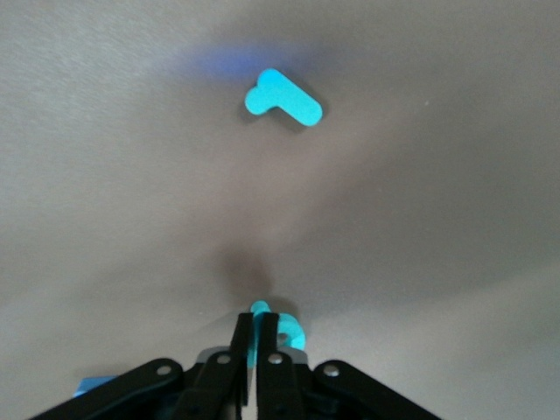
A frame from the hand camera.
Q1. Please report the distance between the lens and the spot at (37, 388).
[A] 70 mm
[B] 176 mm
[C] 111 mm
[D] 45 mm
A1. [B] 176 mm

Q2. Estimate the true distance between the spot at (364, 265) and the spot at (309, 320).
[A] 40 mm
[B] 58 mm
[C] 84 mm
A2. [A] 40 mm

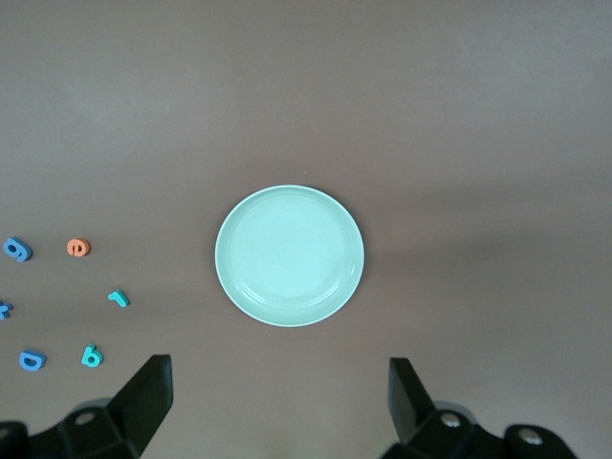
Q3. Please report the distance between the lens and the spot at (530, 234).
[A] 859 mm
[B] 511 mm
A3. [B] 511 mm

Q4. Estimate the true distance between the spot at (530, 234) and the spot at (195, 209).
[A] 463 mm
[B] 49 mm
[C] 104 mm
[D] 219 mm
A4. [A] 463 mm

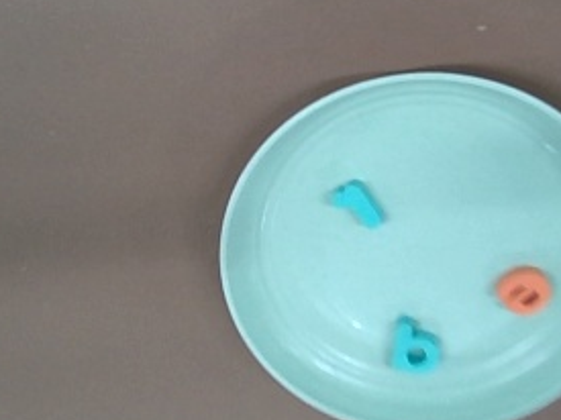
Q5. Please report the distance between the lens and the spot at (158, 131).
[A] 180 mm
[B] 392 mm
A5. [B] 392 mm

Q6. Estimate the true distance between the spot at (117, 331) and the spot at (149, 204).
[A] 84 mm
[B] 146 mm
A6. [A] 84 mm

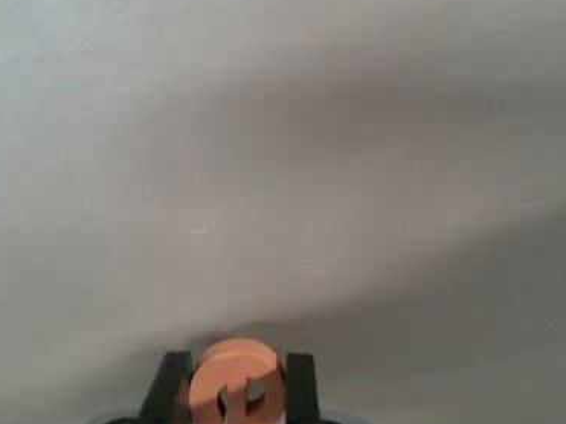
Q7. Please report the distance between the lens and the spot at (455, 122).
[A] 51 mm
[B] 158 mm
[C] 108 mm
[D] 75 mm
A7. [B] 158 mm

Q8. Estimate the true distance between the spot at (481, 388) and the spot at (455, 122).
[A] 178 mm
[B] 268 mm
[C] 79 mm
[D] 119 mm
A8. [C] 79 mm

